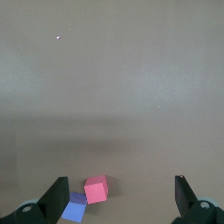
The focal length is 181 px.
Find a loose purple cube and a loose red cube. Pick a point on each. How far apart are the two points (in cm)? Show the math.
Loose purple cube: at (75, 206), depth ≈ 56.1 cm
Loose red cube: at (96, 189), depth ≈ 55.5 cm
Gap in the image plane ≈ 8.9 cm
Depth gap = 56.1 - 55.5 = 0.6 cm
Straight-line distance = sqrt(gap in the image plane^2 + depth gap^2) = sqrt(8.9^2 + 0.6^2) = 8.9 cm
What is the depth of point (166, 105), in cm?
59.5
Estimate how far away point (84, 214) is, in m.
0.626
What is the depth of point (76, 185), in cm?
61.5
